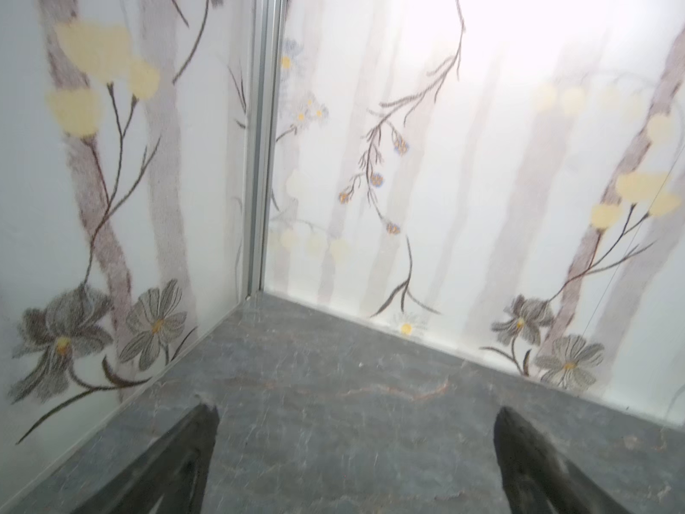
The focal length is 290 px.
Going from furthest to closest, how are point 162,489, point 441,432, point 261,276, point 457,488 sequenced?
point 261,276, point 441,432, point 457,488, point 162,489

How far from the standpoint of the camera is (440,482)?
1.002 ft

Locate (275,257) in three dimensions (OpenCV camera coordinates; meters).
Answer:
(-0.130, 0.001, 0.572)

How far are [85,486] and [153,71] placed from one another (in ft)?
1.202

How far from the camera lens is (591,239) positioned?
0.427 m

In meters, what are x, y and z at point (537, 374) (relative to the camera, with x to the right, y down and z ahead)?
(0.354, 0.199, 0.506)

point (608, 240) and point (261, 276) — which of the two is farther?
point (261, 276)

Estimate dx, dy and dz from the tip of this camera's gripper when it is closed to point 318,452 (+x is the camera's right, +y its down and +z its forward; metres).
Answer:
(-0.029, 0.148, 0.219)

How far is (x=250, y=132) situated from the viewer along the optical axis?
0.470 m

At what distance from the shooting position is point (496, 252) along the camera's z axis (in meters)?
0.469

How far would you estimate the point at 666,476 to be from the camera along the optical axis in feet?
1.159

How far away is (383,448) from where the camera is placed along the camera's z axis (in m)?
0.329

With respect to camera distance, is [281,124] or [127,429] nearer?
[127,429]

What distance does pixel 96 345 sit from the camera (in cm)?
32.2

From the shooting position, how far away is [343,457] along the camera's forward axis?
31.4 centimetres

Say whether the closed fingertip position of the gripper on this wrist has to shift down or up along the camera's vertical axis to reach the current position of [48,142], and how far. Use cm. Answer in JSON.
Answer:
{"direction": "up", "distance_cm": 13.5}

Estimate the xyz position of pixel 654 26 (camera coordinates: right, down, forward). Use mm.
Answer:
(390, -270, 336)

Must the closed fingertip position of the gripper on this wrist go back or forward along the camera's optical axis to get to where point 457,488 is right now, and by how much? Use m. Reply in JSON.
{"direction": "forward", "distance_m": 0.208}

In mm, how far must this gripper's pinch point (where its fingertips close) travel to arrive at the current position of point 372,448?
280

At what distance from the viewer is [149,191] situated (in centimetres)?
33.6

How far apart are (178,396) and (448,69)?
1.758 feet

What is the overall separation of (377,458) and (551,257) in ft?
1.267

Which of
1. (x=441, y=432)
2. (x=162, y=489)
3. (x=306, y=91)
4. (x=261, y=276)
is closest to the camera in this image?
(x=162, y=489)

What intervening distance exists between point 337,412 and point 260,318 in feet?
0.674

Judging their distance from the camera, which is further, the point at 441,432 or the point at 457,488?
the point at 441,432

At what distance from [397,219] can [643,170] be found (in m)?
0.351
